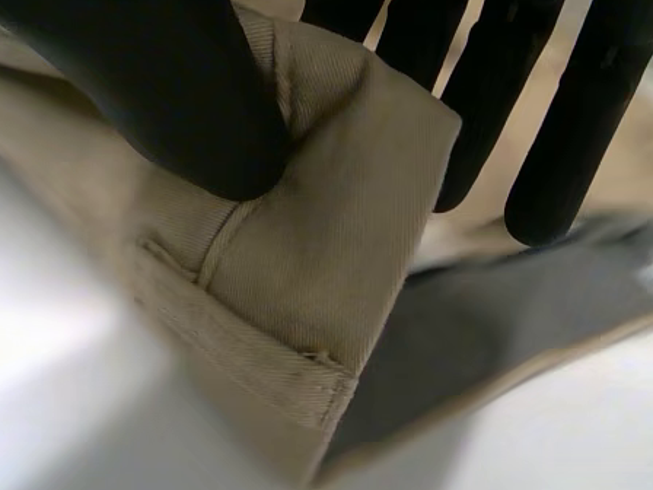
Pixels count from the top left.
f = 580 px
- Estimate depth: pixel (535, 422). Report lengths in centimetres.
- Approximately 21.0 cm
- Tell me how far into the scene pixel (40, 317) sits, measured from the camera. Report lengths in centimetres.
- Approximately 22.4 cm
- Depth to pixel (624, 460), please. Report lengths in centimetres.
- Approximately 20.3 cm
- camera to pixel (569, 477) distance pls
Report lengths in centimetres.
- Approximately 19.7 cm
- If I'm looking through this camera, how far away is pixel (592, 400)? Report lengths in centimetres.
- Approximately 21.8 cm
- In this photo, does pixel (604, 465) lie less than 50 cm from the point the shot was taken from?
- Yep
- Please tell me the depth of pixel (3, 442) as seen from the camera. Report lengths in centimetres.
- Approximately 19.1 cm
